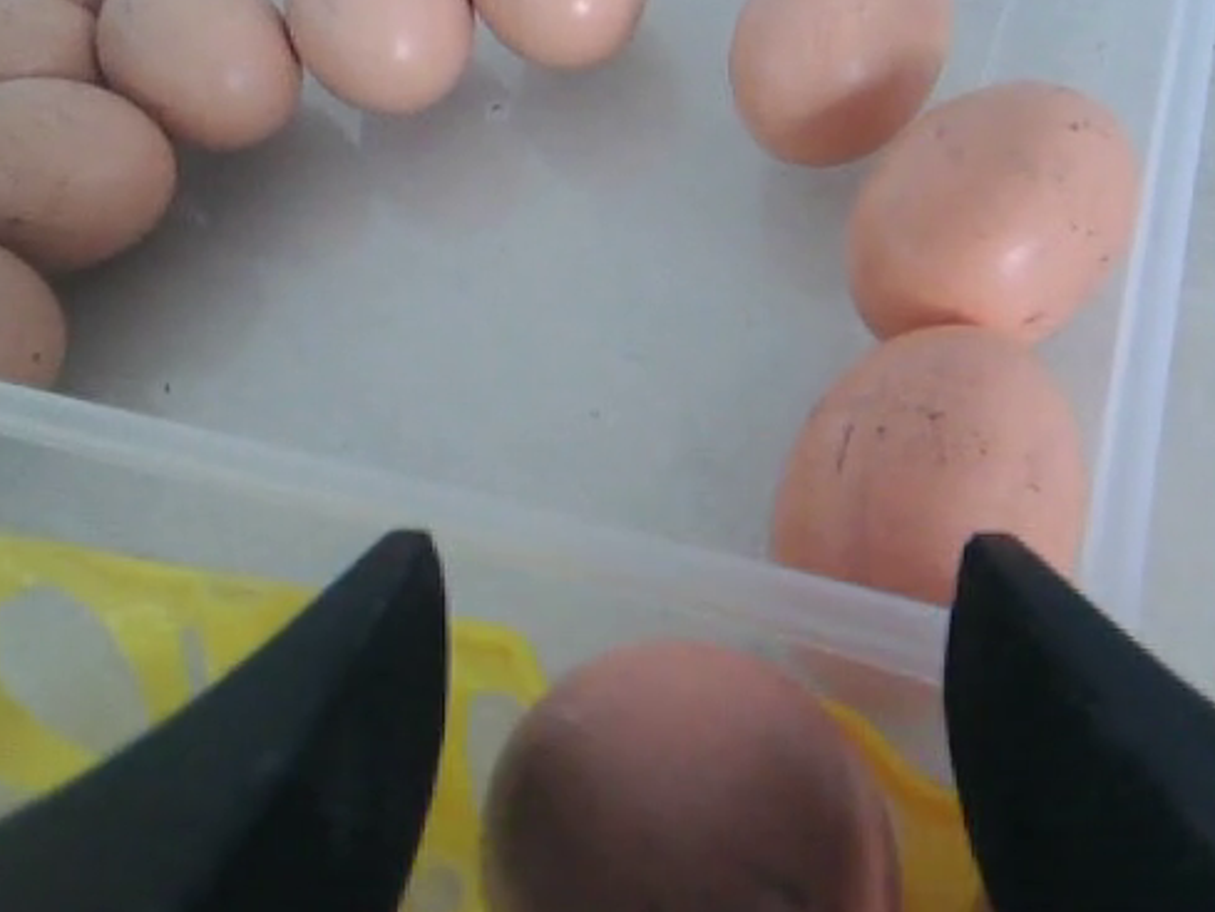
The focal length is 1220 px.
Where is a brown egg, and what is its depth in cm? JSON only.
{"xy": [691, 803], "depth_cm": 11.3}
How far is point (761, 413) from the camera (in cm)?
23.1
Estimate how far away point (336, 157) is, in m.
0.306
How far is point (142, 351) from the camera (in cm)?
27.1
